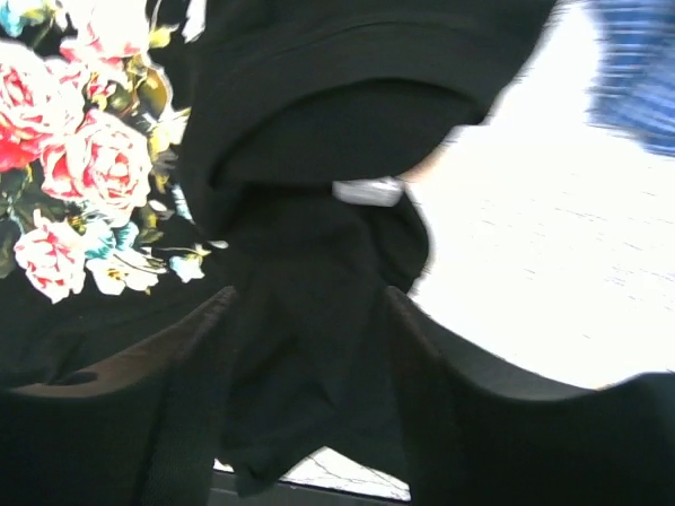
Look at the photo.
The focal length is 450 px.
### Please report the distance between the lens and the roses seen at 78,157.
The estimated depth of the roses seen at 78,157 from the camera is 26.9 cm.

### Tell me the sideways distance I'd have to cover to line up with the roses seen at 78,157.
Lining my fingers up with the roses seen at 78,157 takes a sideways move of 14.3 cm left.

